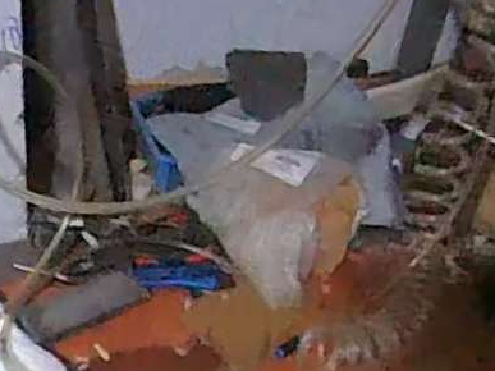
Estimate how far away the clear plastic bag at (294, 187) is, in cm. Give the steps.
Opposite edges: (235, 50), (377, 224)
Real size ≈ 31.7 cm
Apparent size = √((377 − 235)² + (224 − 50)²) = 225 px
Focal length ≈ 800 px
Distance = focal length × real size / apparent size = 800 × 31.7 / 225 = 112.7 cm
